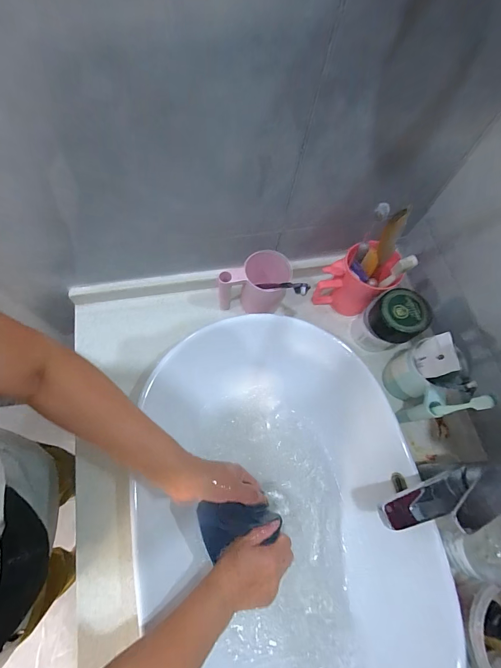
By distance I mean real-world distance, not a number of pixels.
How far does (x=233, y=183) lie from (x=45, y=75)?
212mm

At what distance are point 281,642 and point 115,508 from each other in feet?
0.978

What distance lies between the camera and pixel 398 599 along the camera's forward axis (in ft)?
1.505

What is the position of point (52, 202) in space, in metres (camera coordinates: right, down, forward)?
(-0.244, -0.160, 0.384)

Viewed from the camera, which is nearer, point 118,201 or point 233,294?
point 118,201

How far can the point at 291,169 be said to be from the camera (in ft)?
1.396

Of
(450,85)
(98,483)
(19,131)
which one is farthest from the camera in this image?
(98,483)

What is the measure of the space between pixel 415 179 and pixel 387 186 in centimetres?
3.6

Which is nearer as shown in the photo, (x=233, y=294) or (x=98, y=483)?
(x=98, y=483)

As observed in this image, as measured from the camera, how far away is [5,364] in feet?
0.872

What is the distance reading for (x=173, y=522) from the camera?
1.518ft

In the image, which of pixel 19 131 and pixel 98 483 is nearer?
pixel 19 131

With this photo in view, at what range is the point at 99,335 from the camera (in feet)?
1.798

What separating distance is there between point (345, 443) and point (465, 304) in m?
0.276

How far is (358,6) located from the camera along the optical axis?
297 millimetres

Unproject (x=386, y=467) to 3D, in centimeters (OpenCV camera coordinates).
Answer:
(20.7, 20.8, 51.8)

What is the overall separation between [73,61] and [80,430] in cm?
33.9

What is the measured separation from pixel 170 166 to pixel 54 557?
0.921 meters

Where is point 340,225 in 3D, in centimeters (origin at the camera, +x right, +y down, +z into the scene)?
(13.8, -17.1, 54.5)

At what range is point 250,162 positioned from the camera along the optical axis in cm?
39.7

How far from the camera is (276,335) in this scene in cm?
53.8

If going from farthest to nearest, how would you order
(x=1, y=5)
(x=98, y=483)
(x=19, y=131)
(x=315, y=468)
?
(x=315, y=468) > (x=98, y=483) > (x=19, y=131) > (x=1, y=5)

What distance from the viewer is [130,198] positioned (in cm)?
39.7
